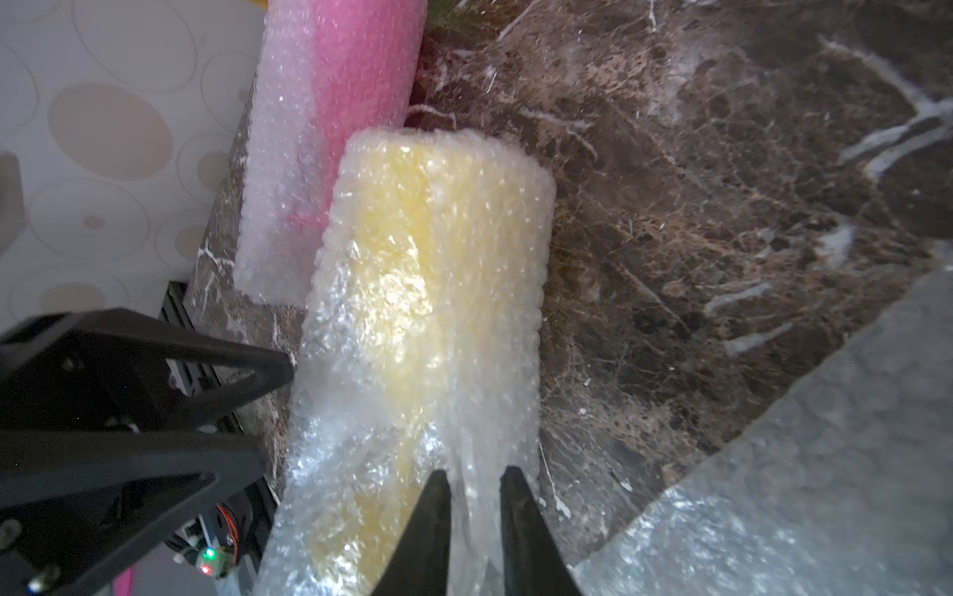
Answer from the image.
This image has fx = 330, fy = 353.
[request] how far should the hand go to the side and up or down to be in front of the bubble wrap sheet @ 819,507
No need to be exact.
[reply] 0.12 metres right, then 0.02 metres down
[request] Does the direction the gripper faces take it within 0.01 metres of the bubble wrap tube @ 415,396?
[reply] no
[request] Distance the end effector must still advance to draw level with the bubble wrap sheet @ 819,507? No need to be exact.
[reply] 0.01 metres
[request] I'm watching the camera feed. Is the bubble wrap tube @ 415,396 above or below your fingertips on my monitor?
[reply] above
